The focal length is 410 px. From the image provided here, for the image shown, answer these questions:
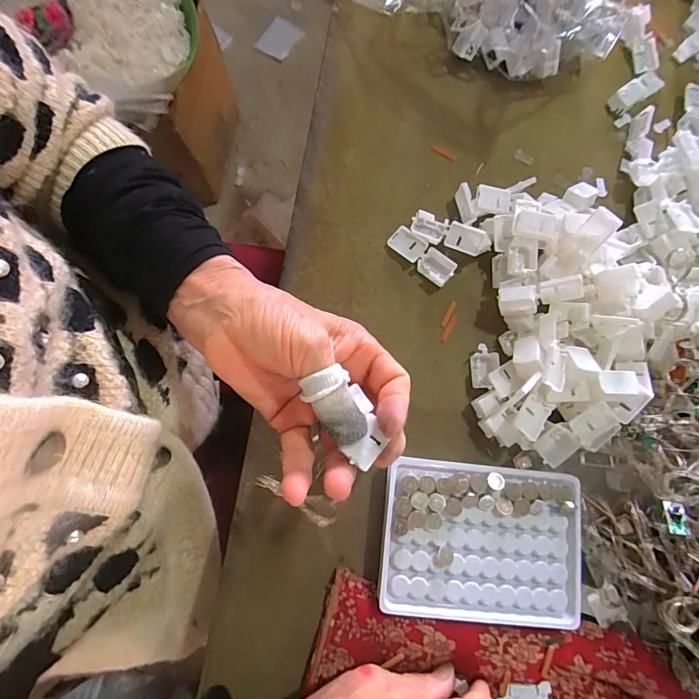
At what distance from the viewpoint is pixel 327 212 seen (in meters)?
0.331

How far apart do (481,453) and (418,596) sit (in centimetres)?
10.6

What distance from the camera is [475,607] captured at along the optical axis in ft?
0.868

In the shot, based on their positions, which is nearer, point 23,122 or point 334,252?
point 23,122

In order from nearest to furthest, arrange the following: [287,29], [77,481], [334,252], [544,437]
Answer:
[77,481]
[544,437]
[334,252]
[287,29]

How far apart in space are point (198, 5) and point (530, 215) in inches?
31.71

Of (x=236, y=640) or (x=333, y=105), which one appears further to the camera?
(x=333, y=105)

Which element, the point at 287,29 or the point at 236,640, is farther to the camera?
the point at 287,29

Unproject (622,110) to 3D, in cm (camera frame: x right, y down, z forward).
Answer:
(25.2, -22.0, 37.9)

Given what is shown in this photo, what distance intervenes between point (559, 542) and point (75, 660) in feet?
1.266

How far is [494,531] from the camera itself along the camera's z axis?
27.4 cm

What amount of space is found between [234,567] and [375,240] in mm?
260

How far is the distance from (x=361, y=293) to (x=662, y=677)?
1.049ft

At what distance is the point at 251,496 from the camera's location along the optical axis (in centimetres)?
28.7

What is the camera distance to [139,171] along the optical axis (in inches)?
10.34

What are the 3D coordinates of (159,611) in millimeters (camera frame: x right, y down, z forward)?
(-154, 213, 334)

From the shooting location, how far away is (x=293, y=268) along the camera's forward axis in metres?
0.316

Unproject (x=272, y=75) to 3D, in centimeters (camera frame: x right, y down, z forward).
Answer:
(-22.0, -78.3, 117.5)

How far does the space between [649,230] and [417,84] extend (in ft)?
0.761

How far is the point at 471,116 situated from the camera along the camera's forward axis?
14.15 inches

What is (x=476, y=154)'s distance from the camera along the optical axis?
1.156 feet

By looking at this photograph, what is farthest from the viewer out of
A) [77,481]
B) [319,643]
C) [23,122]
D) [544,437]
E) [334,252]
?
[334,252]

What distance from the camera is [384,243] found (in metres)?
0.329
